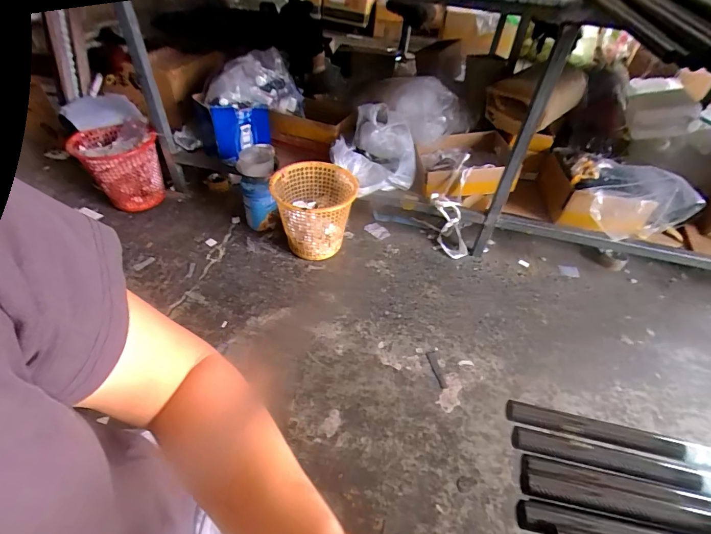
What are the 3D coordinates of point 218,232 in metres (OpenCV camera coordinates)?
(-0.499, -0.124, 1.324)

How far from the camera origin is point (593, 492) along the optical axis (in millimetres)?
347

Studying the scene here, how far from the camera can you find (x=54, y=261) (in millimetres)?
196

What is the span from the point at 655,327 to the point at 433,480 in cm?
91.0

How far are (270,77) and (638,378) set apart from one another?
150.2 centimetres

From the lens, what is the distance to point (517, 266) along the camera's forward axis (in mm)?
1328

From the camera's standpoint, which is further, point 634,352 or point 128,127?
point 128,127

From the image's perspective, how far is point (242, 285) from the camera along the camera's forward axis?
46.91 inches

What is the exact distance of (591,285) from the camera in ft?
4.204

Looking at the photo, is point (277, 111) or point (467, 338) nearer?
point (467, 338)

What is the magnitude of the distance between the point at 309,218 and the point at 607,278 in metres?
1.083

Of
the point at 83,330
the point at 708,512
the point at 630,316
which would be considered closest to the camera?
the point at 83,330

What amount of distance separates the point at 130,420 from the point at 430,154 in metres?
1.348

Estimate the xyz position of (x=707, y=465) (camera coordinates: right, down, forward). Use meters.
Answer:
(0.366, 0.206, 0.378)

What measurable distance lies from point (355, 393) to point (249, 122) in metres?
1.020

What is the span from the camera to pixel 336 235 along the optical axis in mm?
1248

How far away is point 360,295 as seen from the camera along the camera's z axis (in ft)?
3.899

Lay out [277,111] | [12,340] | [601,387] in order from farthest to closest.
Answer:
[277,111] > [601,387] > [12,340]

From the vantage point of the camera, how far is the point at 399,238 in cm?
139.8

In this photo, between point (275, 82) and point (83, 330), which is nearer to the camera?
point (83, 330)

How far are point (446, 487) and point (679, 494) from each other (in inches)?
21.59

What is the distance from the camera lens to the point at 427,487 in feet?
2.679

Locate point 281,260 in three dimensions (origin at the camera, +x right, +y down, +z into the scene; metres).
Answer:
(-0.261, -0.022, 1.277)
